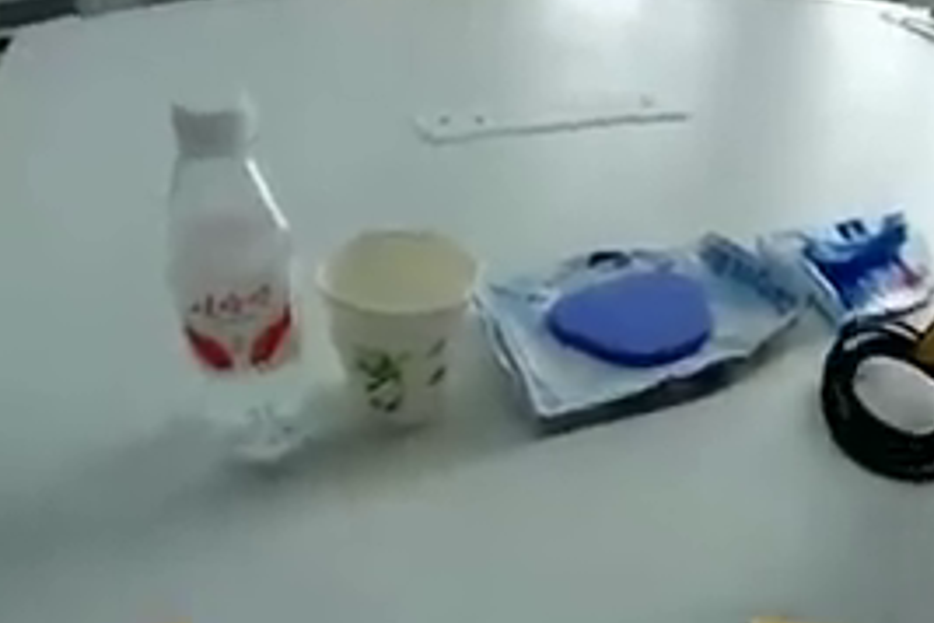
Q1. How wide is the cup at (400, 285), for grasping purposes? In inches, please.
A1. Looks like 2.3in.

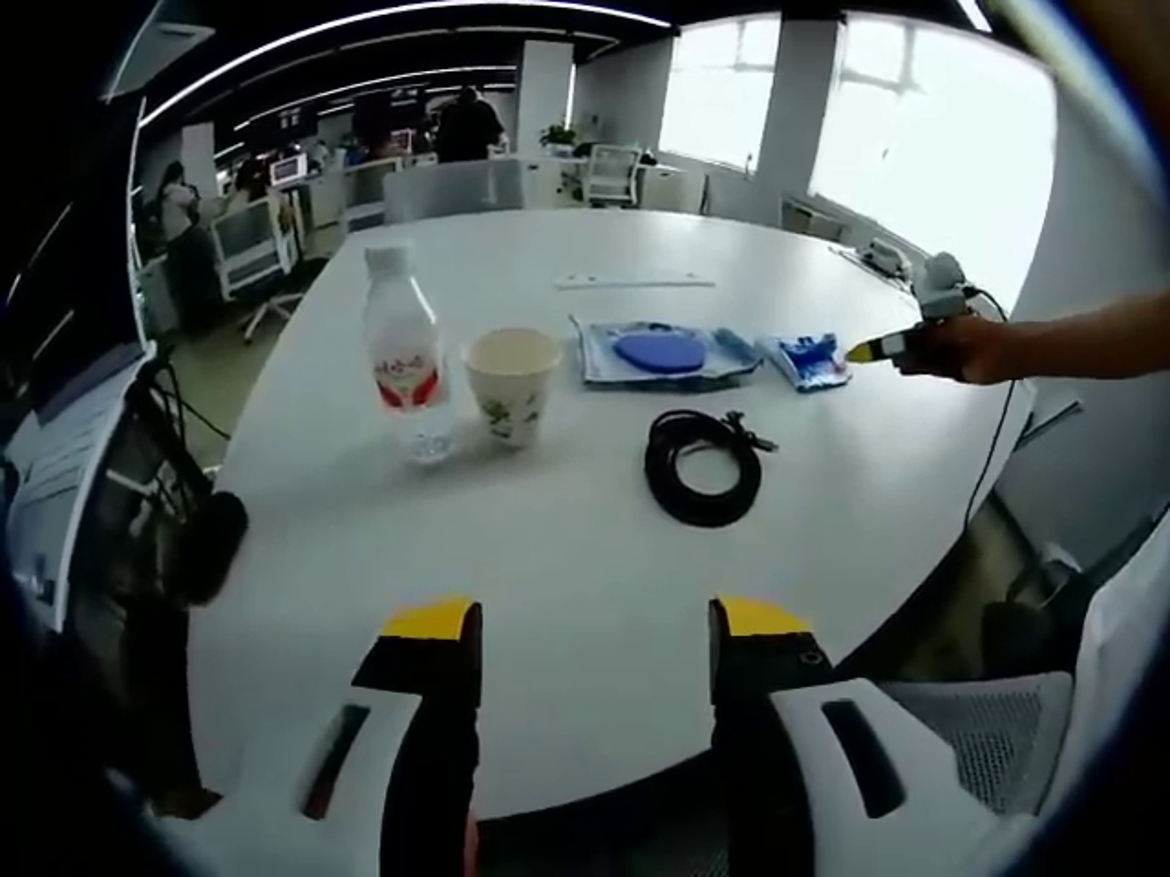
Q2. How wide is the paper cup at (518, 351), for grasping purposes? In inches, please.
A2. Looks like 2.4in.

